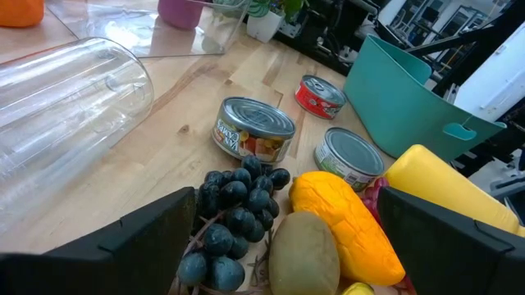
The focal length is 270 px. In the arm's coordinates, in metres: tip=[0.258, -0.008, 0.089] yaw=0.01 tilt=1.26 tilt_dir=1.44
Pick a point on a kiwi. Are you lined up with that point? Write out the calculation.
Kiwi: pixel (303, 251)
Where the gripper would land, going straight down: (232, 271)
Offset right in the picture ≈ 0.046 m
Offset up in the picture ≈ 0.021 m
Picture right, in the arm's axes = (cos(yaw), sin(yaw)) = (cos(0.01), sin(0.01)) = (1.000, 0.010)
Picture up, in the arm's axes = (-sin(yaw), cos(yaw)) = (-0.010, 1.000)
Move = offset right × picture right + offset up × picture up = 0.046 × (1.000, 0.010) + 0.021 × (-0.010, 1.000) = (0.046, 0.021) m
Target = tip + move = (0.258, -0.008) + (0.046, 0.021) = (0.304, 0.013) m
Distance to move = √(0.046² + 0.021²) = 0.051 m
Lined up (within 0.02 m)? 0.051 ≥ 0.02, so no
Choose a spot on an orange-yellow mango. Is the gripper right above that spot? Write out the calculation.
Orange-yellow mango: pixel (344, 217)
Where the gripper would land, going straight down: (232, 271)
Offset right in the picture ≈ 0.086 m
Offset up in the picture ≈ 0.057 m
Picture right, in the arm's axes = (cos(yaw), sin(yaw)) = (cos(0.01), sin(0.01)) = (1.000, 0.010)
Picture up, in the arm's axes = (-sin(yaw), cos(yaw)) = (-0.010, 1.000)
Move = offset right × picture right + offset up × picture up = 0.086 × (1.000, 0.010) + 0.057 × (-0.010, 1.000) = (0.085, 0.058) m
Target = tip + move = (0.258, -0.008) + (0.085, 0.058) = (0.343, 0.050) m
Distance to move = √(0.085² + 0.058²) = 0.103 m
Lined up (within 0.02 m)? 0.103 ≥ 0.02, so no
